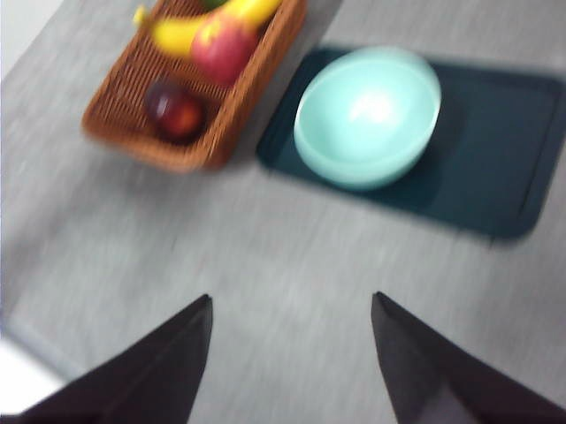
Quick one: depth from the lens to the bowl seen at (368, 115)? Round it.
0.39 m
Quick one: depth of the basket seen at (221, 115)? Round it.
0.39 m
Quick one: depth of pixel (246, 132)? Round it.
0.45 m
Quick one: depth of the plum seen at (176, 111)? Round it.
0.42 m
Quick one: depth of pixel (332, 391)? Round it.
0.31 m
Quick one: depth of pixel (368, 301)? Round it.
0.33 m
